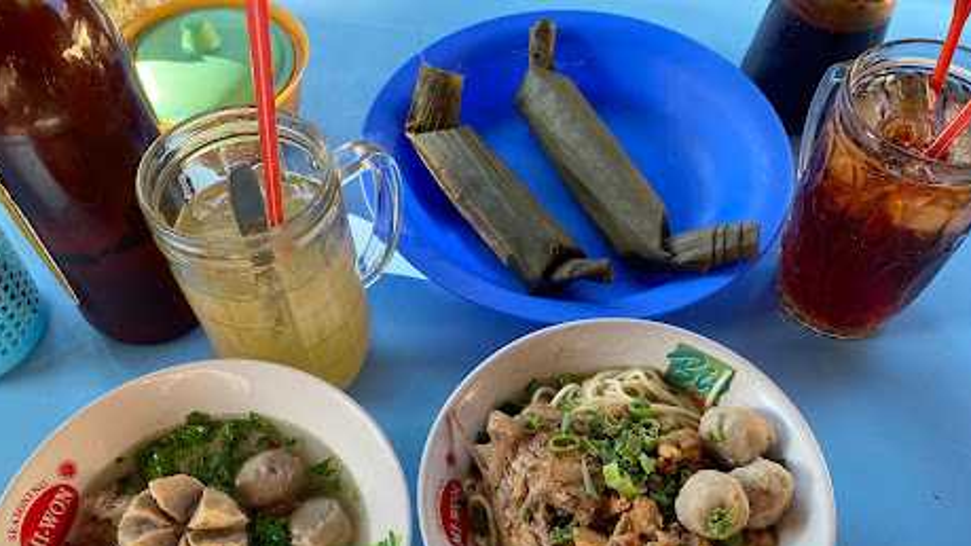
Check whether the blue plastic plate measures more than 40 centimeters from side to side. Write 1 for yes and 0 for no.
0
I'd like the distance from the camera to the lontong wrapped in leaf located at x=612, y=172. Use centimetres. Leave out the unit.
65.2
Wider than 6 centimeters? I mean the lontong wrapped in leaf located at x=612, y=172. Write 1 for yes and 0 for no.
0
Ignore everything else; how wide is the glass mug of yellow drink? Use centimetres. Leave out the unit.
10.7
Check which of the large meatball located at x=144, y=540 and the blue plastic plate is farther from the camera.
blue plastic plate
